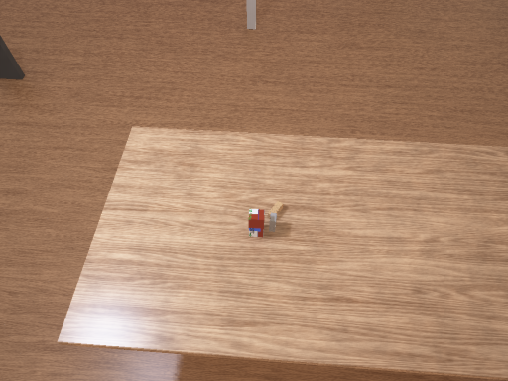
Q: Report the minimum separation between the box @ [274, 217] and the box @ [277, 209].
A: 0.4 inches
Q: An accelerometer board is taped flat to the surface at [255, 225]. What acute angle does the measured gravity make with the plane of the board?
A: 0°
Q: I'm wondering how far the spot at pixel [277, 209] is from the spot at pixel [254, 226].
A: 4.3 inches
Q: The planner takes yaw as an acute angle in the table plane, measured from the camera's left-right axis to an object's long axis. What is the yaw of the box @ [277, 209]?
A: 54°
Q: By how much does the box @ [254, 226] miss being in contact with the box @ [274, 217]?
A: 0.6 inches
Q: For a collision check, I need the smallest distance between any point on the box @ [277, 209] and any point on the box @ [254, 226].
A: 1.3 inches
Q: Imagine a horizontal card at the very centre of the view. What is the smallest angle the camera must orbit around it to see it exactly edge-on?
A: 56°
